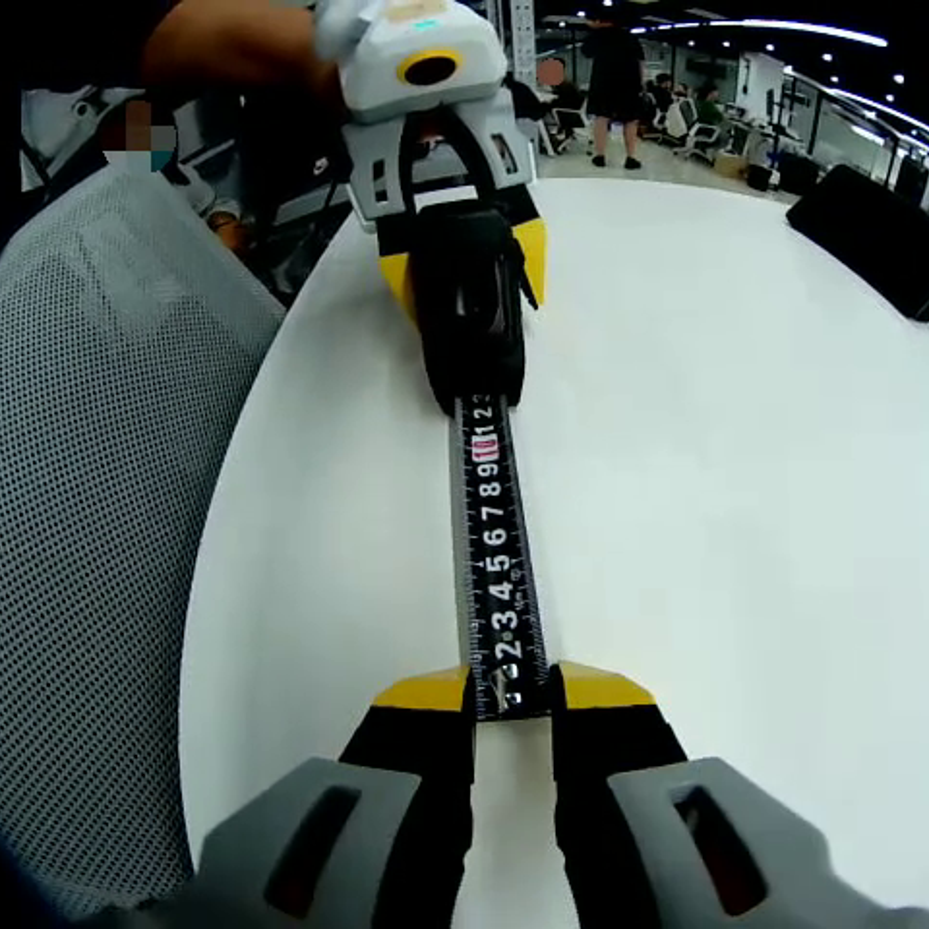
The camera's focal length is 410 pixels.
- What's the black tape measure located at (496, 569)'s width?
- around 2.4 cm
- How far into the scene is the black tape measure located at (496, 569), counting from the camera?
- around 13.6 cm
